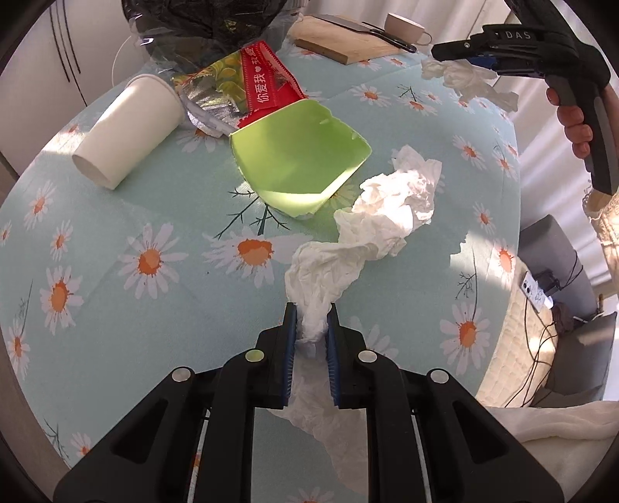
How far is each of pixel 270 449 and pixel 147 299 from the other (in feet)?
0.40

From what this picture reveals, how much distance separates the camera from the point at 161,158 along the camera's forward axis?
0.17 m

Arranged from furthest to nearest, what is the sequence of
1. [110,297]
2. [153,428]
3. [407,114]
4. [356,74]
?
[356,74] > [407,114] > [110,297] > [153,428]

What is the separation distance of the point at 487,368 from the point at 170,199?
29.6 centimetres

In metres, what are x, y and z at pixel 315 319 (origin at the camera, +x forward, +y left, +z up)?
(0.111, -0.003, -0.032)

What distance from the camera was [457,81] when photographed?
0.436 ft

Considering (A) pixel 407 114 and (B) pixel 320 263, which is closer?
(B) pixel 320 263

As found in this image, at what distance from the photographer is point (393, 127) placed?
23.1 centimetres

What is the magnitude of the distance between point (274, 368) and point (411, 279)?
127 millimetres

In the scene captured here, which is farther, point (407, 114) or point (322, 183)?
point (407, 114)

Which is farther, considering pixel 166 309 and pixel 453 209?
pixel 453 209

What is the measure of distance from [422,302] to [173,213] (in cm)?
19.4

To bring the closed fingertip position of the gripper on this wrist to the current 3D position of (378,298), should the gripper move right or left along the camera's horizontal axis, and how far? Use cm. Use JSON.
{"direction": "right", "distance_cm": 4.8}

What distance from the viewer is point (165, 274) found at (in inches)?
5.38

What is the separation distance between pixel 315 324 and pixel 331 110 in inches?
8.65

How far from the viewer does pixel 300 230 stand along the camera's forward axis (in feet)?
0.54

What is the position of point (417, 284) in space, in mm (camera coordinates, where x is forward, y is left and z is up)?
(163, -80, -25)

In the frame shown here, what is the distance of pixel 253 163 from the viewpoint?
6.17 inches

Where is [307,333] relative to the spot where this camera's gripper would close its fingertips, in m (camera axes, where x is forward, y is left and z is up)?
(-0.022, 0.000, -0.004)

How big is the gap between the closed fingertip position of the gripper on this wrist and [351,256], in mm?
40

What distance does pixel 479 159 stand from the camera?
251 mm

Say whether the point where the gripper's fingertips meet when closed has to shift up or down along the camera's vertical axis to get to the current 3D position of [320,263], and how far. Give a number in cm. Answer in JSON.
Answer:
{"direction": "up", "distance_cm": 2.9}

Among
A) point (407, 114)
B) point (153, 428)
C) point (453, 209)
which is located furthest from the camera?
point (407, 114)

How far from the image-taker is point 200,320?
0.428 feet

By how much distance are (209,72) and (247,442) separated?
220 mm

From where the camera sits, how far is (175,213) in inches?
6.03

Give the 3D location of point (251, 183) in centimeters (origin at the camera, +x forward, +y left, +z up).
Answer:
(16.2, 4.1, 4.8)
